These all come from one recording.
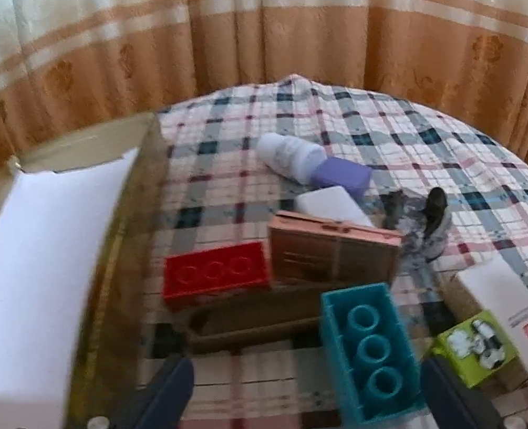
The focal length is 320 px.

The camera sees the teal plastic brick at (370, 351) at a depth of 125 millimeters.
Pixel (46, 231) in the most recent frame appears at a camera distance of 245 millimeters.
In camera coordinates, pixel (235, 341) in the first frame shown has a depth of 164 millimeters.
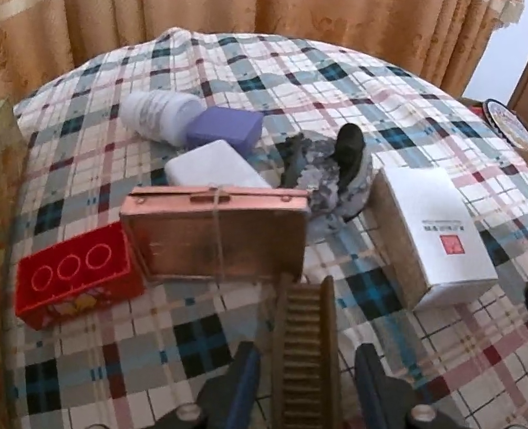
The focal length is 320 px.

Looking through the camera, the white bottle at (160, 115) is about 190 millimeters away.
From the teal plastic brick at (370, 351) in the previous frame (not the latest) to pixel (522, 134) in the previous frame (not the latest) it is 796 millimeters.
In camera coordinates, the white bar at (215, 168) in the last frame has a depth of 165 millimeters.
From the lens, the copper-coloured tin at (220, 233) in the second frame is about 124 millimeters away.
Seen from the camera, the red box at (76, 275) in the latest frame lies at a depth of 123 millimeters.
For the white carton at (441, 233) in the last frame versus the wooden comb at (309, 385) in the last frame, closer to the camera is the wooden comb.
